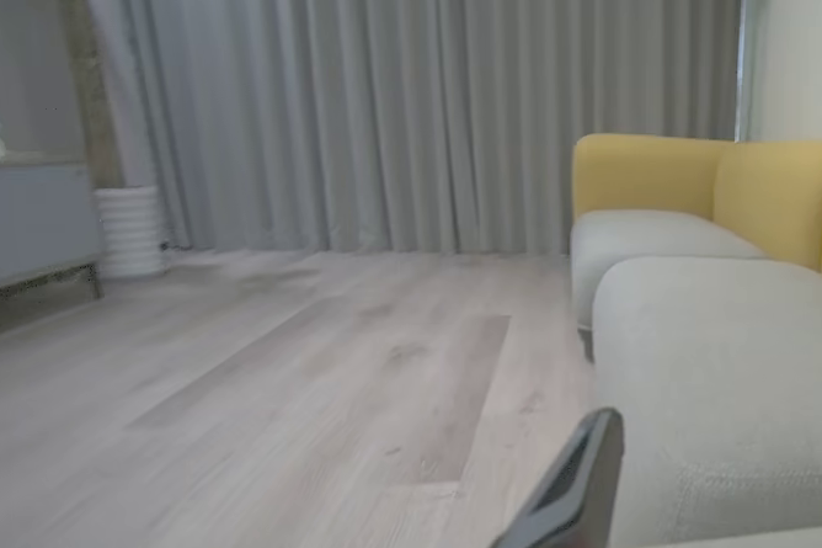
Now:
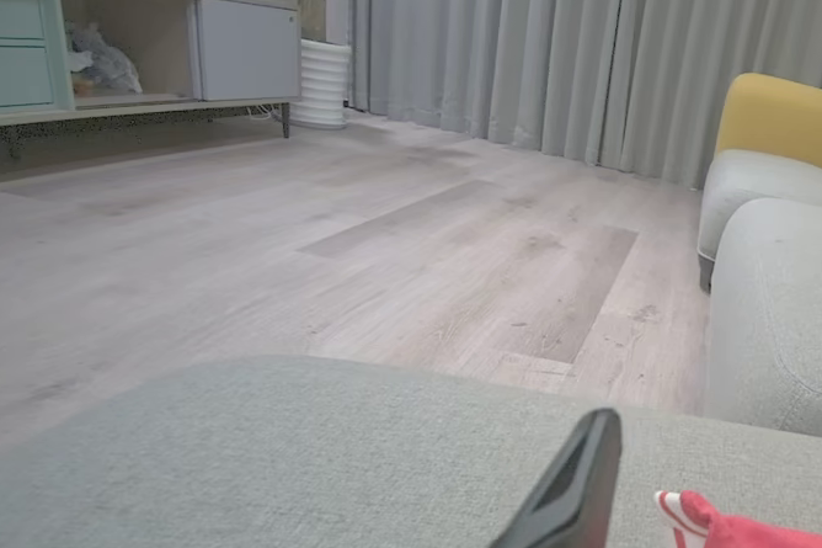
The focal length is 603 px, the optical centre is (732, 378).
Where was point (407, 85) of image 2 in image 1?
[230, 212]
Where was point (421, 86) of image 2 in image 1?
[246, 210]
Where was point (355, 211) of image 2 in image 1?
[188, 365]
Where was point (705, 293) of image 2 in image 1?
[591, 366]
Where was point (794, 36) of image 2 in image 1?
[627, 90]
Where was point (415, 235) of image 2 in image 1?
[261, 377]
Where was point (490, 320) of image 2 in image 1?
[361, 454]
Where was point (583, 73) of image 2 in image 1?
[421, 164]
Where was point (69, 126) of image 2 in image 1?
out of view
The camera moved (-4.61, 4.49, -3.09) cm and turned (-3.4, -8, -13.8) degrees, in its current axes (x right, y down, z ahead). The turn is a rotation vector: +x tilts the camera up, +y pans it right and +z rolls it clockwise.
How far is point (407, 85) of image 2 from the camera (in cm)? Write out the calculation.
Same point in image 1: (230, 212)
Lens distortion: too large to triangulate
Depth ~ 321.5 cm
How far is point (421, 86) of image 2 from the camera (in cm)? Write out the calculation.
Same point in image 1: (246, 210)
Lens distortion: too large to triangulate
Depth ~ 322.4 cm
